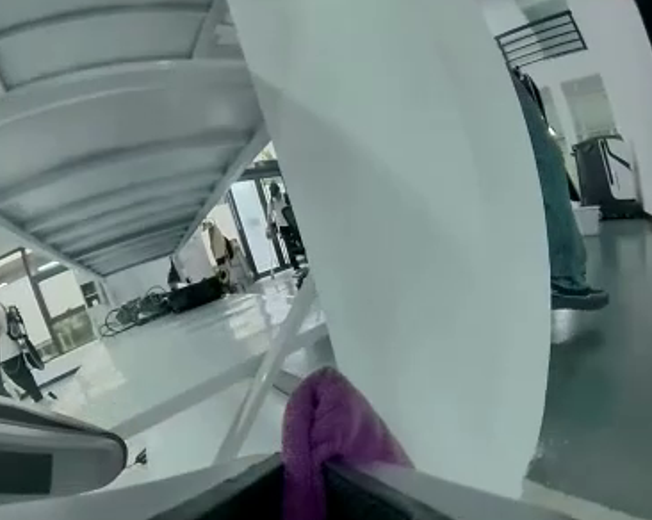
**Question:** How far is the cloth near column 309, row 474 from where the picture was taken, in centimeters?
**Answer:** 7.8 centimeters

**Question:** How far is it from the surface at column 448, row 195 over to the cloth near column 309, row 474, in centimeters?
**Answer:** 18.1 centimeters

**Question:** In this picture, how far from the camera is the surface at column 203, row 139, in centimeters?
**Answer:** 53.7 centimeters

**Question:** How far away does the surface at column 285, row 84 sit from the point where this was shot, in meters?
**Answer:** 0.262 meters

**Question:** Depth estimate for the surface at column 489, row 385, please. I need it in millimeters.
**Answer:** 182 millimeters

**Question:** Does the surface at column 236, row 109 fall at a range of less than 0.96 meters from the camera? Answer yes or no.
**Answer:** yes

